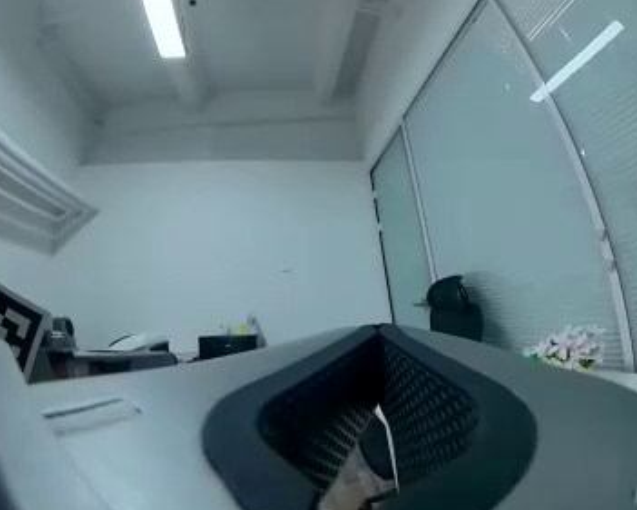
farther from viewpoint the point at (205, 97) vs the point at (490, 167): The point at (205, 97).
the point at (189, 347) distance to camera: 231 cm.
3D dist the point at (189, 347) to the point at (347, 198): 193 cm.
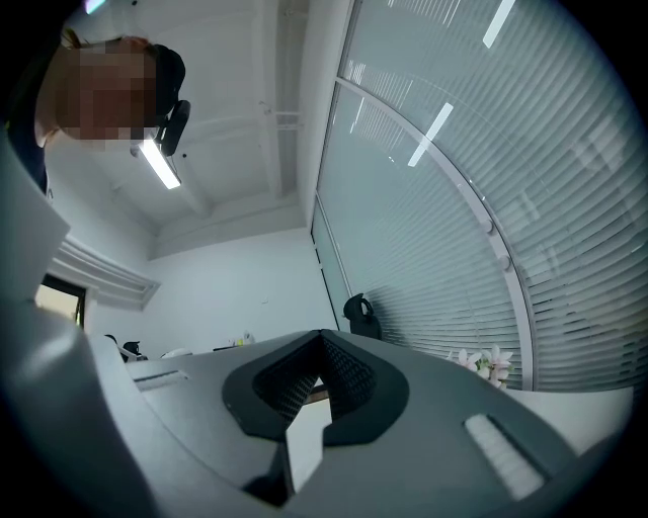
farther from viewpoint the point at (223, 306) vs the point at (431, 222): The point at (223, 306).
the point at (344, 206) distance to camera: 108 cm.
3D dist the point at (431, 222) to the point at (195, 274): 281 cm.
